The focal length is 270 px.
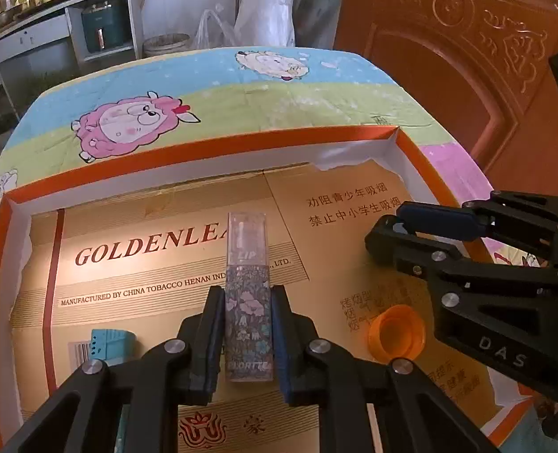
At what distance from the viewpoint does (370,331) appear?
0.416ft

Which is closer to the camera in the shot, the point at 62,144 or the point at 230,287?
the point at 230,287

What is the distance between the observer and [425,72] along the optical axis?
504 mm

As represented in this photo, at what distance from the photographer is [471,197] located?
0.215 metres

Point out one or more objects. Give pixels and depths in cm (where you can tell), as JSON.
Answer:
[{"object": "orange-rimmed box", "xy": [207, 149], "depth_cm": 15.7}, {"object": "orange bottle cap", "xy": [396, 333], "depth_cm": 12.3}, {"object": "floral lip-gloss tube", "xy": [248, 295], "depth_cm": 11.4}, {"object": "wooden door", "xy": [473, 25]}, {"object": "cartoon sheep cloth", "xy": [136, 127], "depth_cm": 20.8}, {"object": "teal lighter", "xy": [109, 344], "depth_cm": 9.4}]

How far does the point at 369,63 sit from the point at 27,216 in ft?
1.607

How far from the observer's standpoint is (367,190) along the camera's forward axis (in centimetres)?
18.6

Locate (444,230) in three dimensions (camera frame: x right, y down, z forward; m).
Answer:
(0.099, 0.002, 0.141)

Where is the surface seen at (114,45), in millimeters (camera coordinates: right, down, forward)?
(-831, -961, 999)

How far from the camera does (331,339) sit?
4.94 inches

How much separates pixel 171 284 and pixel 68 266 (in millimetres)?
69

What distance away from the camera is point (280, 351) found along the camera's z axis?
0.086 metres

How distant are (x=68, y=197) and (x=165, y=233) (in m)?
0.077

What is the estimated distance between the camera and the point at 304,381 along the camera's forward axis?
0.069m

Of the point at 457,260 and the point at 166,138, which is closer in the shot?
the point at 457,260

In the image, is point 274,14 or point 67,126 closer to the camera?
point 67,126

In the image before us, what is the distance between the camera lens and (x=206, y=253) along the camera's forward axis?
0.471 feet

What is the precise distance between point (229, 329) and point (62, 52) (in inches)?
71.97
